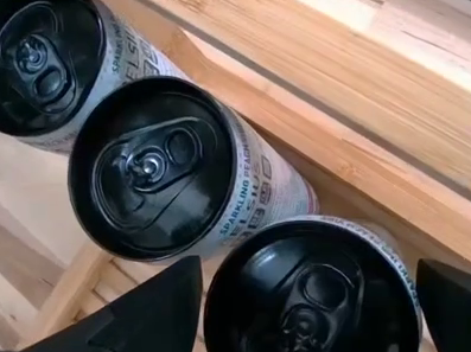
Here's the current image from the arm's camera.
[request] What lateral correction lines the TCP up with the dark-topped can near (313, 326), in inches?
[reply] 0.1 inches left
[request] I want to know how far the dark-topped can near (313, 326) is from the camera.
(A) 3.6 inches
(B) 8.0 inches
(C) 11.9 inches
(D) 5.4 inches
[reply] (A)
